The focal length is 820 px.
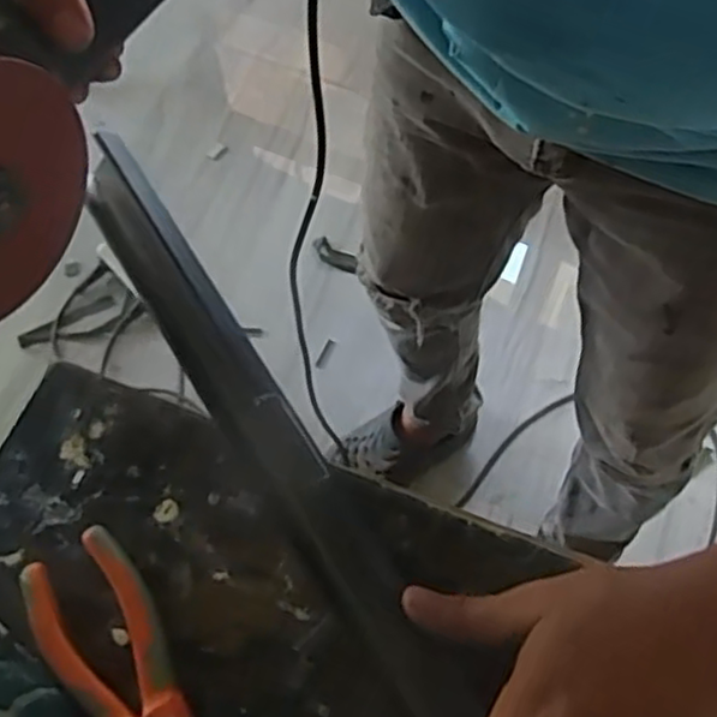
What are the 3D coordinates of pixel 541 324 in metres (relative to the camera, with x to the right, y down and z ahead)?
(0.298, -0.054, 1.326)

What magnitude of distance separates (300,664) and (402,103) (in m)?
0.392

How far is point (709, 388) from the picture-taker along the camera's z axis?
0.637 metres

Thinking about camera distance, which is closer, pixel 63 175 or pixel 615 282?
pixel 63 175

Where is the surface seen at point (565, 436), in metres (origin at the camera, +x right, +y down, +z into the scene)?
(0.319, 0.121, 1.254)

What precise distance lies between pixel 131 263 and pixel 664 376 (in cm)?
41.5

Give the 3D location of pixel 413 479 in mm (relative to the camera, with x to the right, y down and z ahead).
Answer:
(81, 177, 1186)

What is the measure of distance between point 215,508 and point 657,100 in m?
0.279

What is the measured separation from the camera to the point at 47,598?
1.279 ft

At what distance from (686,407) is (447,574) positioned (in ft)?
1.110

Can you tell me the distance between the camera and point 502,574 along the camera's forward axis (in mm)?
403

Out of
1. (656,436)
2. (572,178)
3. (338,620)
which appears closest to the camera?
(338,620)

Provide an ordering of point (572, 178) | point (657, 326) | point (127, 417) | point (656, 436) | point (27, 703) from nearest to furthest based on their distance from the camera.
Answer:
1. point (27, 703)
2. point (127, 417)
3. point (572, 178)
4. point (657, 326)
5. point (656, 436)

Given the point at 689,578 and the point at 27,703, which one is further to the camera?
the point at 27,703

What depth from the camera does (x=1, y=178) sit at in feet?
0.967

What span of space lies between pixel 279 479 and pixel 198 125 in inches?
47.50

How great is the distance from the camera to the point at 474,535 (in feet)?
1.353

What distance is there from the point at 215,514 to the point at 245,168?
1134 mm

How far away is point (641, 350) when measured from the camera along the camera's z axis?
62.2 cm

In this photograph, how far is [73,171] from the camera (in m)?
0.328

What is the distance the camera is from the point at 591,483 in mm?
902

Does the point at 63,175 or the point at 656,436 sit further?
the point at 656,436

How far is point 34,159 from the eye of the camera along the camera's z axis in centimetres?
30.7
